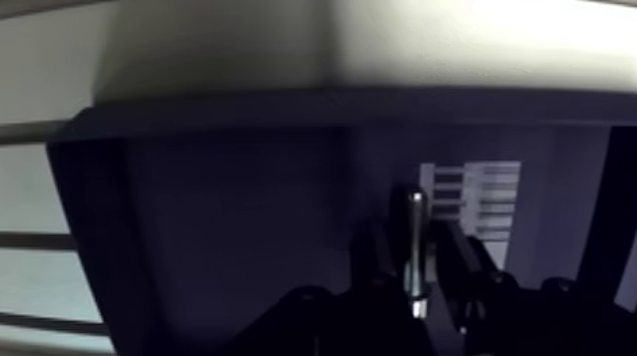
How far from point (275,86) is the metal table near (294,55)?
The distance is about 0.5 in.
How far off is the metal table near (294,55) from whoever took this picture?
It's 6.4 in away.
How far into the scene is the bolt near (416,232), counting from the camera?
About 6.9 in from the camera.
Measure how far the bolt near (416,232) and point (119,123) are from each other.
About 4.1 in apart.
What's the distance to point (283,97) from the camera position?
I'd say 6.3 in.
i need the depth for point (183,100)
Maybe 6.4 in.
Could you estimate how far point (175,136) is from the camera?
Estimated at 6.7 in.
